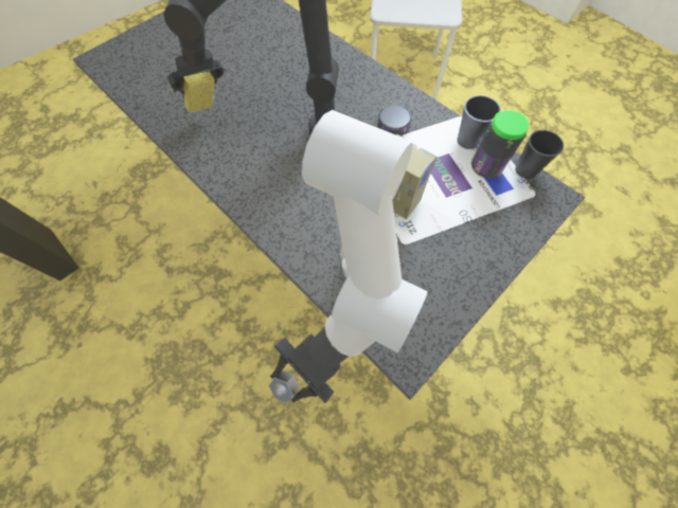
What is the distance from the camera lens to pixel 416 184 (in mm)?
712

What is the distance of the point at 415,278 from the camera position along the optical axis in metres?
0.779

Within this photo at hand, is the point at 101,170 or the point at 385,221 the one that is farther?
the point at 101,170

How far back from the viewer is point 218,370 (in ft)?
4.868

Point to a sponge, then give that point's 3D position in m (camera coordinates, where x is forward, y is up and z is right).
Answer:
(198, 91), at (0.856, 0.391, -0.337)

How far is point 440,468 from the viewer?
4.359 ft

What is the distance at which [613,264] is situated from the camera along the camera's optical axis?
5.456 feet

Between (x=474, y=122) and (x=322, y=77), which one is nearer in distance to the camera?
(x=322, y=77)

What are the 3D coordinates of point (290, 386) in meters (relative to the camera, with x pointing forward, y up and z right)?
(0.531, -0.198, -0.072)

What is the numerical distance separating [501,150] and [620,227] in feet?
4.590

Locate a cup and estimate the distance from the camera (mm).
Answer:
(473, 126), 844 mm

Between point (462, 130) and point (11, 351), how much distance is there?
77.39 inches

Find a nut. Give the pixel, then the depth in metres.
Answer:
(287, 383), 0.528 metres

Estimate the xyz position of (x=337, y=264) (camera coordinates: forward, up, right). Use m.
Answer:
(0.796, -0.022, -0.004)

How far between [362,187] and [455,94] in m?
2.113

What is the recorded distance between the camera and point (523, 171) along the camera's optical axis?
0.865m

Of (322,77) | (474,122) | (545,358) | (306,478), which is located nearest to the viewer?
(322,77)

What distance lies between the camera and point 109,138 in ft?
6.630

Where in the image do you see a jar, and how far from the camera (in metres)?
(499, 143), 0.774 metres

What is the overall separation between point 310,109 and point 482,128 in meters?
0.456

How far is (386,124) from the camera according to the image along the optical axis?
3.006ft
